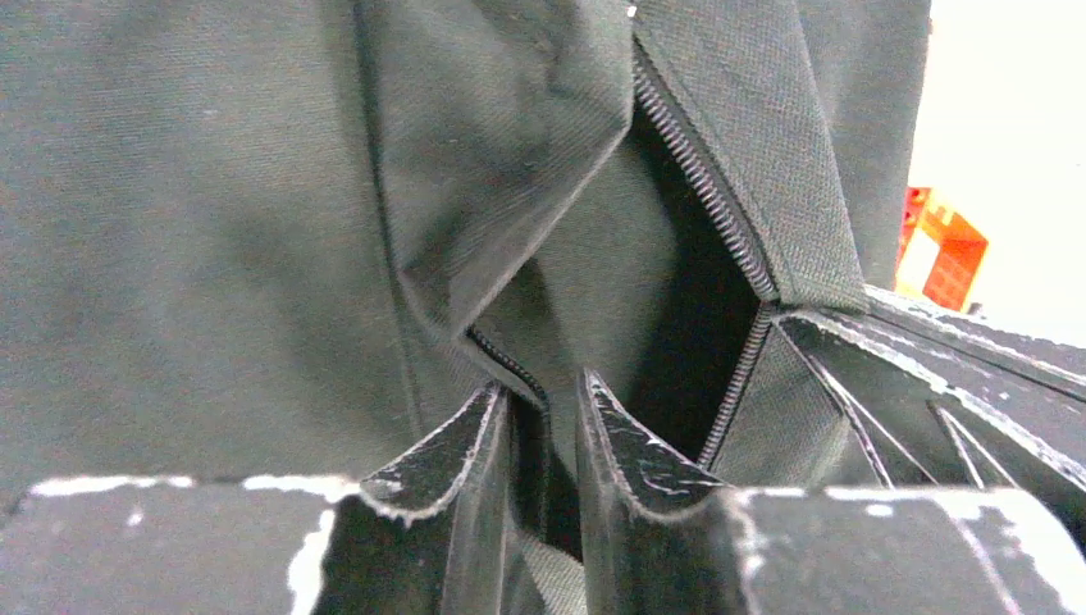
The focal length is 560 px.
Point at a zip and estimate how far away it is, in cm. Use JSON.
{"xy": [665, 114], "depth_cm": 11.4}
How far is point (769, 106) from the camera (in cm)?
11.4
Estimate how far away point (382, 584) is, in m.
0.04
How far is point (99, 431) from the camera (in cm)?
13.3
